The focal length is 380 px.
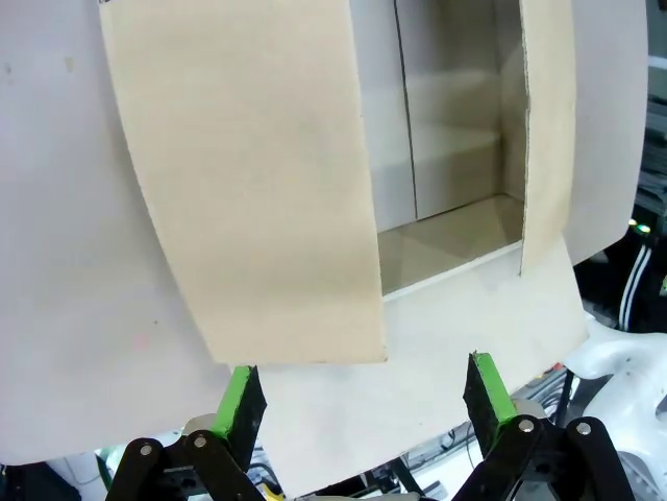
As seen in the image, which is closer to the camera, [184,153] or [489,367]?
[489,367]

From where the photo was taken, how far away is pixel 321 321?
0.724 ft

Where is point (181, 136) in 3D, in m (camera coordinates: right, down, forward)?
(-0.076, -0.060, 0.173)

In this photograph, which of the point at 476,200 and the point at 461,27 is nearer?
the point at 461,27

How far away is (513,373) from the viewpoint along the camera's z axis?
30.9cm

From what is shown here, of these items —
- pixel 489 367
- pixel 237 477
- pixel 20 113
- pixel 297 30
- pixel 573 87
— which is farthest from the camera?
pixel 573 87

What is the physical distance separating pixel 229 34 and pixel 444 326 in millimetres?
263

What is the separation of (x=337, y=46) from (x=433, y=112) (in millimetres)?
225

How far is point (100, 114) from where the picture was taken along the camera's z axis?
24.5 centimetres

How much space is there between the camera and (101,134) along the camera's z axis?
252mm

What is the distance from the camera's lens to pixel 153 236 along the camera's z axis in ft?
0.998

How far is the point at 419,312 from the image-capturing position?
11.86 inches

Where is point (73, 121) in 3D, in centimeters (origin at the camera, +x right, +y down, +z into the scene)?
(-20.7, -10.7, 23.7)

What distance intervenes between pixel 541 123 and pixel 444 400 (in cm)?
23.0

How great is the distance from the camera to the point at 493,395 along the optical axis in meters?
0.104

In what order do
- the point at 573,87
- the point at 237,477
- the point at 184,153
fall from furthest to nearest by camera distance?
1. the point at 573,87
2. the point at 184,153
3. the point at 237,477

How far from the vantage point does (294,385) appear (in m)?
0.274

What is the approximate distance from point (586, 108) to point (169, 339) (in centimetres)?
60.4

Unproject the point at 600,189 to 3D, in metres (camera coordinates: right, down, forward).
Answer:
(0.441, -0.110, 0.510)

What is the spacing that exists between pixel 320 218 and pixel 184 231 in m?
0.078

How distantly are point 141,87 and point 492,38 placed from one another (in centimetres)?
34.3

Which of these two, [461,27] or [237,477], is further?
[461,27]

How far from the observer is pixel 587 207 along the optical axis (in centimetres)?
51.1
